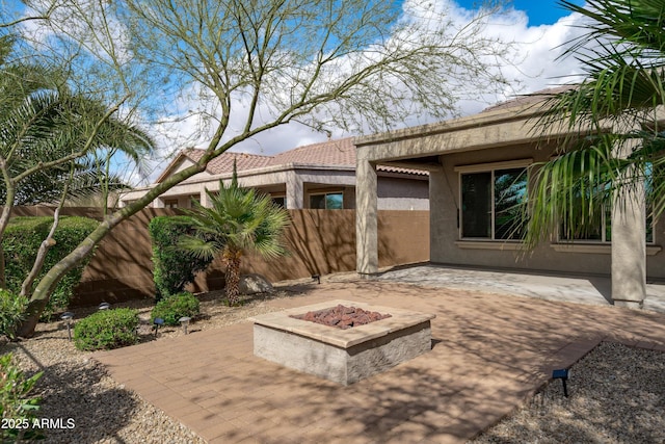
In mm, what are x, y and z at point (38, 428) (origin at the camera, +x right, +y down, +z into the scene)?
(-2209, 1556, 3309)

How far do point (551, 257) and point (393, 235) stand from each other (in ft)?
15.7

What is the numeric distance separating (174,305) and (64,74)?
4.13 meters

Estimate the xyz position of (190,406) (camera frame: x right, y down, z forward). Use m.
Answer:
(-1.27, 1.64, 3.93)

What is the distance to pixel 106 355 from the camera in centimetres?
549

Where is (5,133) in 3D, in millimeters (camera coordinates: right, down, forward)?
(-5873, -1587, 7902)

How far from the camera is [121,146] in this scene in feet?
26.0

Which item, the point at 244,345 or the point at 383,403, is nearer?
the point at 383,403

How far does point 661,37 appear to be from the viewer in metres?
2.83

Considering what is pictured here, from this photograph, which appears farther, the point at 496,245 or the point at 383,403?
the point at 496,245

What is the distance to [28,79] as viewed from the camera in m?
6.99

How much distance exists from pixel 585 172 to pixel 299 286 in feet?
28.2

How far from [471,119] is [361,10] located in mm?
3193

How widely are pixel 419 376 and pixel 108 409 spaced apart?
296cm

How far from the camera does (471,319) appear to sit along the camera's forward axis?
702cm

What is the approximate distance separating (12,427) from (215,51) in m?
7.00

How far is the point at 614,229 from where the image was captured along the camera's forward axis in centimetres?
755

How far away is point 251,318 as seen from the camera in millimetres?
5434

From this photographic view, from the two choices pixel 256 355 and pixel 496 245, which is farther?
pixel 496 245

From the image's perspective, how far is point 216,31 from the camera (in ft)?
26.2

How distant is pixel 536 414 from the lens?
3707mm

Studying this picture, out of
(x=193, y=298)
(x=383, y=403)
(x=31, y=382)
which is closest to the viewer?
(x=31, y=382)

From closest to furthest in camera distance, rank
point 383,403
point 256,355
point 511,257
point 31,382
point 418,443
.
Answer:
point 31,382 < point 418,443 < point 383,403 < point 256,355 < point 511,257
